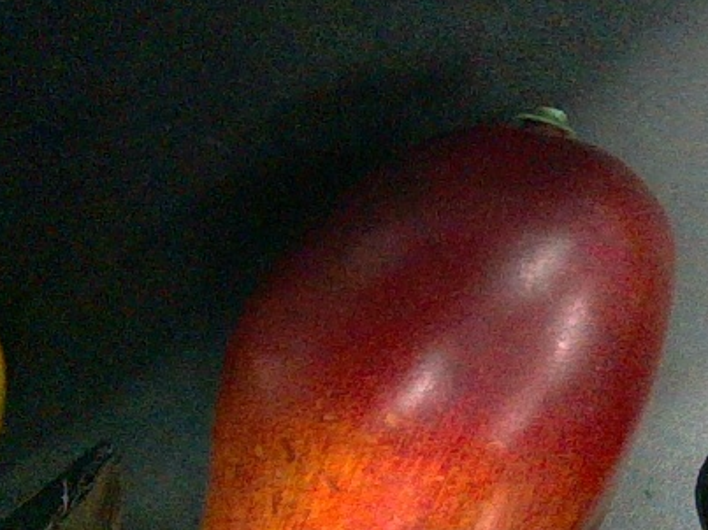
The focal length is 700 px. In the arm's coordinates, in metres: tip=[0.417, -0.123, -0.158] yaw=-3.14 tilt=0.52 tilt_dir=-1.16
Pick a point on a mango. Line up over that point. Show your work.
Mango: at (440, 415)
Going straight down, the gripper lands at: (406, 472)
Gap right in the image ≈ 0.006 m
Gap up in the image ≈ 0.011 m
Image right, in the arm's axes = (cos(yaw), sin(yaw)) = (cos(-3.14), sin(-3.14)) = (-1.000, -0.002)
Image up, in the arm's axes = (-sin(yaw), cos(yaw)) = (0.002, -1.000)
Move = gap right × image right + gap up × image up = 0.006 × (-1.000, -0.002) + 0.011 × (0.002, -1.000) = (-0.006, -0.011) m
Goal = tip + move = (0.417, -0.123) + (-0.006, -0.011) = (0.411, -0.134) m
Length of the move = √((-0.006)² + (-0.011)²) = 0.013 m
Lined up to begin with (within 0.02 m)? 0.013 < 0.02, so yes
